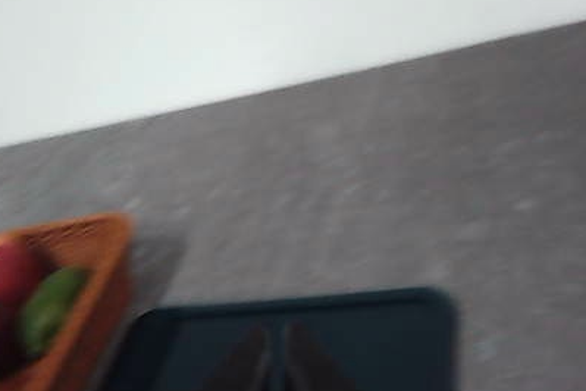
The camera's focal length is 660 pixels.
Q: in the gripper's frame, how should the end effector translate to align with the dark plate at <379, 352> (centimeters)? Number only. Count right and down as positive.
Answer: 7.0, 18.8
